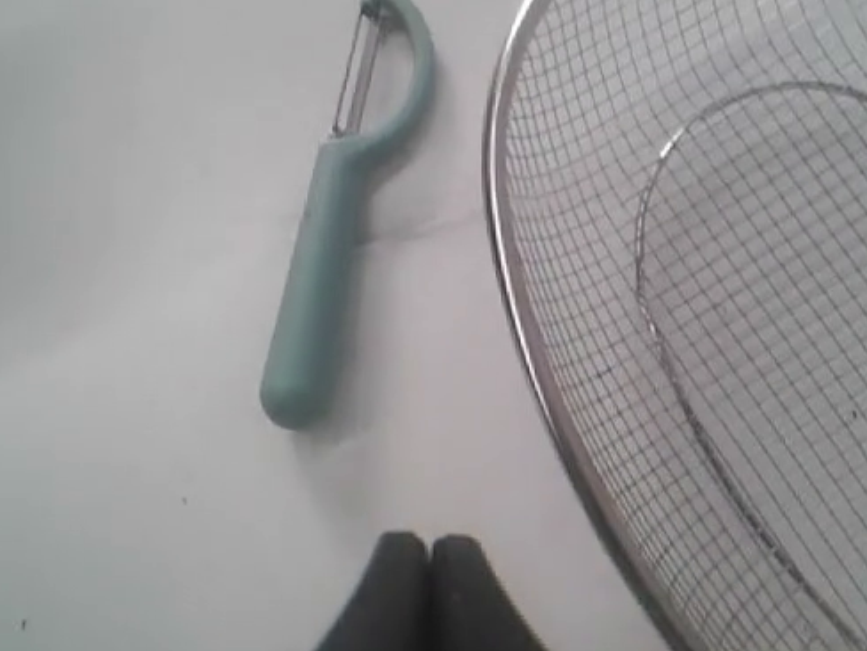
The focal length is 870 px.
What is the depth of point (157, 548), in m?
0.296
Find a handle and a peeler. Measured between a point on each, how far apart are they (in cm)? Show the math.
Handle: pixel (295, 395), depth ≈ 27.9 cm
Peeler: pixel (304, 361), depth ≈ 28.2 cm
Gap in the image plane ≈ 1.1 cm
Depth gap = 28.2 − 27.9 = 0.3 cm
Straight-line distance = √(gap in the image plane² + depth gap²) = √(1.1² + 0.3²) = 1.1 cm
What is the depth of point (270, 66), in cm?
32.3
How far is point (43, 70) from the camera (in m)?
0.335
